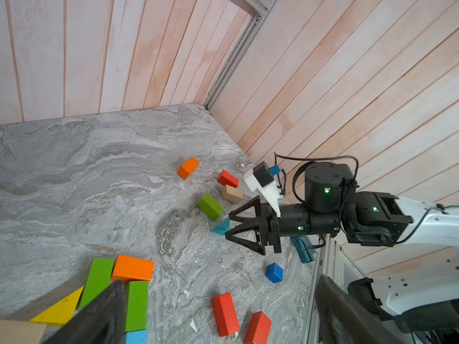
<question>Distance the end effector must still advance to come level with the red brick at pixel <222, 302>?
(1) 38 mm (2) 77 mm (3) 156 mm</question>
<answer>(3) 156 mm</answer>
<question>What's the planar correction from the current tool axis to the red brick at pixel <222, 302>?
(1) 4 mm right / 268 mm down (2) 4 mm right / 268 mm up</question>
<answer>(1) 4 mm right / 268 mm down</answer>
